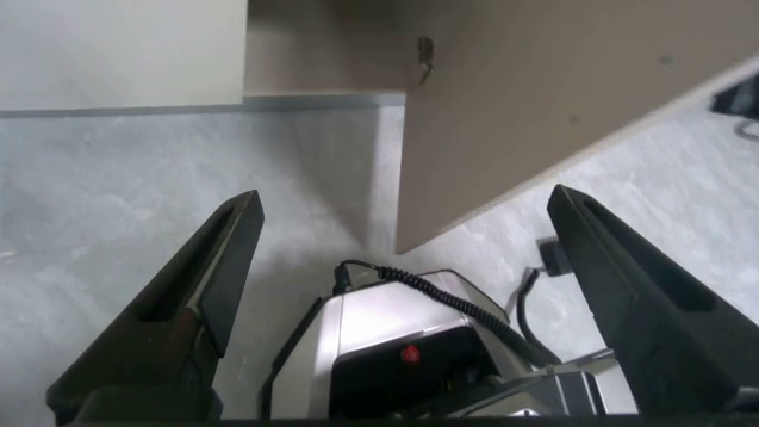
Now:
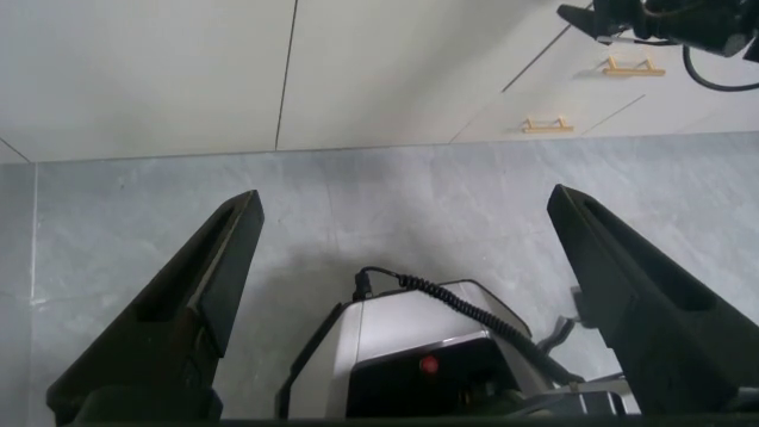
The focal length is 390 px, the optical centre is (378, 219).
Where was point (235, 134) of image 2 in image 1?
[200, 82]
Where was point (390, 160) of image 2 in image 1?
[358, 119]
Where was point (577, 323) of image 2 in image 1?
[542, 272]
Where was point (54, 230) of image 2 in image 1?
[17, 185]
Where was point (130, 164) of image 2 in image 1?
[95, 121]
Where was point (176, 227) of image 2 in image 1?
[146, 182]
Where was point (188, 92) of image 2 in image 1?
[150, 30]
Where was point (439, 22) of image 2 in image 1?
out of view
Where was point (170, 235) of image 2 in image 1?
[140, 190]
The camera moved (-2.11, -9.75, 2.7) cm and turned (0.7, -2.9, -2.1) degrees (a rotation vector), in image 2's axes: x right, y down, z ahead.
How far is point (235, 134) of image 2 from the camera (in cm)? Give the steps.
Same point in image 1: (200, 82)
Lens distortion: small
Without the rotation = (200, 82) rotated by (-0.7, 2.9, 2.1) degrees = (229, 84)
Parallax in y = 84 - 134 = -50 px
Pixels from centre = 84 - 219 = -135 px
Depth = (focal length * move down - pixels from centre * move ahead) / parallax = (390 * (-9.75) - (-135) * 2.7) / (-50) = (-3802.5 - (-364.5)) / (-50) = -3438 / (-50) = 68.8 cm
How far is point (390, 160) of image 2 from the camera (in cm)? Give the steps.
Same point in image 1: (358, 119)
Lens distortion: small
Without the rotation = (358, 119) rotated by (-0.7, 2.9, 2.1) degrees = (381, 124)
Parallax in y = 124 - 160 = -36 px
Pixels from centre = 124 - 219 = -95 px
Depth = (focal length * move down - pixels from centre * move ahead) / parallax = (390 * (-9.75) - (-95) * 2.7) / (-36) = (-3802.5 - (-256.5)) / (-36) = -3546 / (-36) = 98.5 cm
